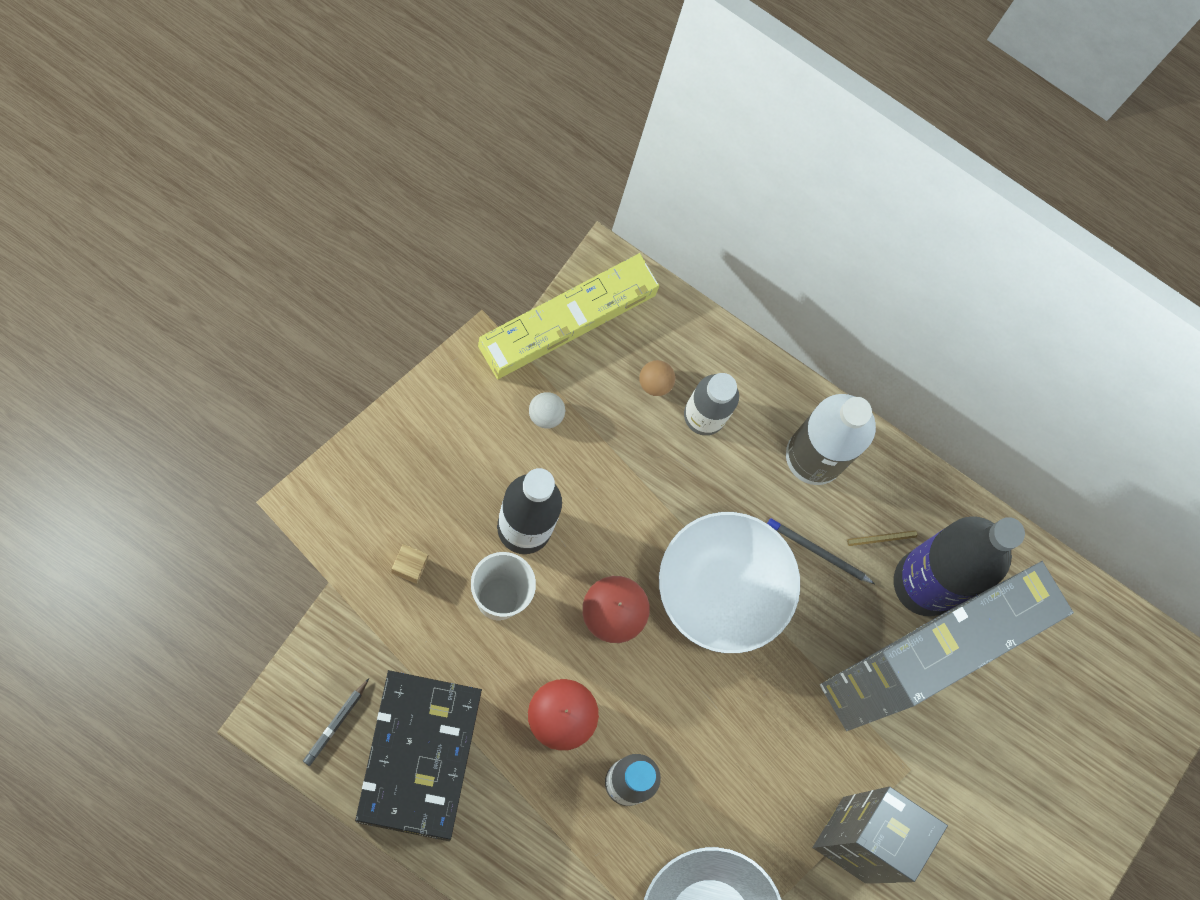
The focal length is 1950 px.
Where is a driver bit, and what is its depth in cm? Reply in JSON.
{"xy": [882, 538], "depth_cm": 215.3}
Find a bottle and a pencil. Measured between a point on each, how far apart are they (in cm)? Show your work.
Bottle: pixel (632, 780), depth ≈ 195.6 cm
Pencil: pixel (334, 724), depth ≈ 204.7 cm
Offset in the image plane ≈ 31.4 cm
Depth offset = 204.7 - 195.6 = 9.1 cm
Straight-line distance = √(offset in the image plane² + depth offset²) = √(31.4² + 9.1²) = 32.7 cm
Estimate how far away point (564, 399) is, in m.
2.159
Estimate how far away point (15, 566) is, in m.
2.940
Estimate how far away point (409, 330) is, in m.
3.082
